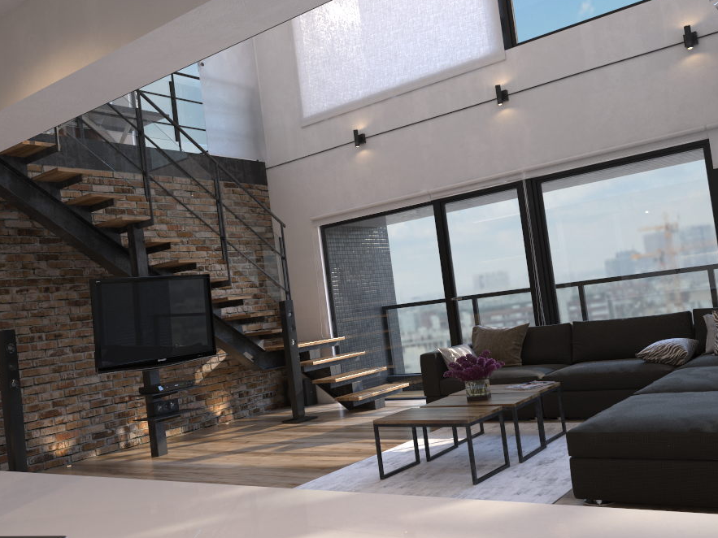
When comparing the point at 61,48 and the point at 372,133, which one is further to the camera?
the point at 372,133

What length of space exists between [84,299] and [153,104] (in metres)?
1.89

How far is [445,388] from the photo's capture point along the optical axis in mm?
5946

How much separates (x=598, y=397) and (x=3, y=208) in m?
5.06

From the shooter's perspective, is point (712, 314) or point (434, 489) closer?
point (434, 489)

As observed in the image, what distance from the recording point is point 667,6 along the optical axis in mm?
5968

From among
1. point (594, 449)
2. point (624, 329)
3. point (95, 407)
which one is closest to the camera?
point (594, 449)

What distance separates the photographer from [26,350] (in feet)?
20.3

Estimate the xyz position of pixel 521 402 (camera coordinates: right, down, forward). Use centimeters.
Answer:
(97, 80, 430)

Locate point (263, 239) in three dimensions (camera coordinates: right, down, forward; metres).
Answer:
(-0.95, -0.29, 7.19)

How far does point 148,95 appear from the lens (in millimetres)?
7680

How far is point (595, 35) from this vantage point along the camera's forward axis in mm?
6335

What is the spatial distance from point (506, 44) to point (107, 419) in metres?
5.14

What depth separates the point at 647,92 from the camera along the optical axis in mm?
6083

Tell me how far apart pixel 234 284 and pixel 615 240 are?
4111mm

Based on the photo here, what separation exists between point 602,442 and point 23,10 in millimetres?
3355

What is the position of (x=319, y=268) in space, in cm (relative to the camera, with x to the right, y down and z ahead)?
(-46, 0, 834)

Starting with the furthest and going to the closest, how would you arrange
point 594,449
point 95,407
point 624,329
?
point 95,407 → point 624,329 → point 594,449

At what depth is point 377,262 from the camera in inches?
312

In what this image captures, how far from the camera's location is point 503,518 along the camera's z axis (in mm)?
964

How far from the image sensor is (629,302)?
630 cm

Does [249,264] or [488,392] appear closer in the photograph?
[488,392]

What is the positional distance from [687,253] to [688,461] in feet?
11.4
